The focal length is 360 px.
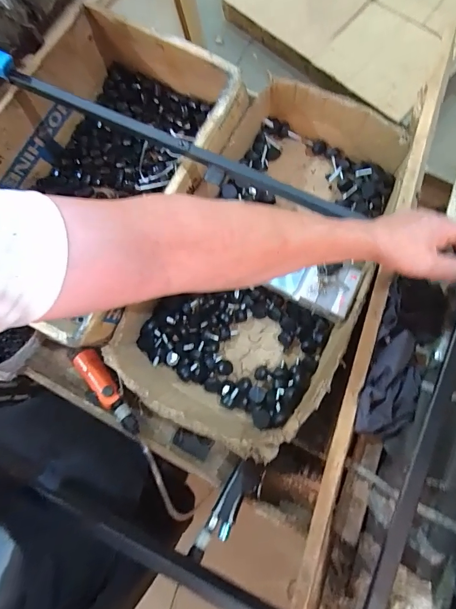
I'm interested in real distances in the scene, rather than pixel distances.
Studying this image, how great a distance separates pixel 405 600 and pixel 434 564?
0.056m

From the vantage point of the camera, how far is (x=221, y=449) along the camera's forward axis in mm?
762

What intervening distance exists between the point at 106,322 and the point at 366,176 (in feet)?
1.770

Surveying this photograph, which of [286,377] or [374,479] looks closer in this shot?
[374,479]

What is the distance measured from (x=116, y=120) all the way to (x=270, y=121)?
32.1cm

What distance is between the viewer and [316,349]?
66.3 centimetres

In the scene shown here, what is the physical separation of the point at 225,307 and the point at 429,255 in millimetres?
397

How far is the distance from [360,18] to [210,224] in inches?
60.99

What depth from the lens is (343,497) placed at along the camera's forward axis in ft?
1.807

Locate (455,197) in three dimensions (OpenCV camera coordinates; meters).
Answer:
(0.397, -0.187, 0.555)

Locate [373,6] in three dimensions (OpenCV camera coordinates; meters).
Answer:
(0.622, -1.266, 1.264)

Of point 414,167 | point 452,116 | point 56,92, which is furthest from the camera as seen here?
point 452,116

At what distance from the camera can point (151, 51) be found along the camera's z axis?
2.110 feet

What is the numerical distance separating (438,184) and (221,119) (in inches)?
18.47

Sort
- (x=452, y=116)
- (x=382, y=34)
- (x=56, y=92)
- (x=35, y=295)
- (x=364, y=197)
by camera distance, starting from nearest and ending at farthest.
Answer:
(x=35, y=295)
(x=56, y=92)
(x=364, y=197)
(x=382, y=34)
(x=452, y=116)

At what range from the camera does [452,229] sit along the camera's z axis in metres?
0.398

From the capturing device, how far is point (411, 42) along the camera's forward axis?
1132 mm

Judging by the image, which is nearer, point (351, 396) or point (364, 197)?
point (351, 396)

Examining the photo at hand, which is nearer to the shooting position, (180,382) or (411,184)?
(411,184)

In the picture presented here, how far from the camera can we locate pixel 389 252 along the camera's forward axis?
397 mm

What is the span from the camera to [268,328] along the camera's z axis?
69.3cm

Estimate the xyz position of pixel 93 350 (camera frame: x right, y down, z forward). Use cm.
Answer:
(-24.8, 7.4, 76.5)

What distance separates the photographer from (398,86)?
1161mm
